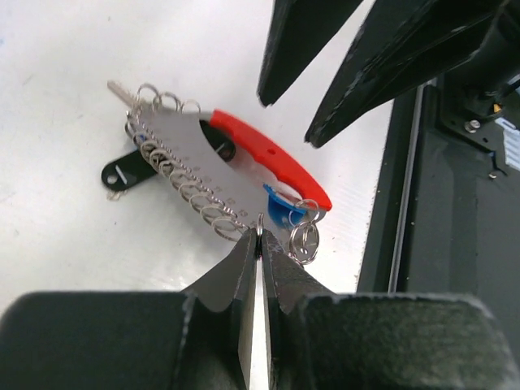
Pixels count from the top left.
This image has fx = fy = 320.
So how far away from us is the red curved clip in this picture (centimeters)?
Looks like 21.6cm.
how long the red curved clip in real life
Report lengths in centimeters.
Somewhere around 10.7cm.
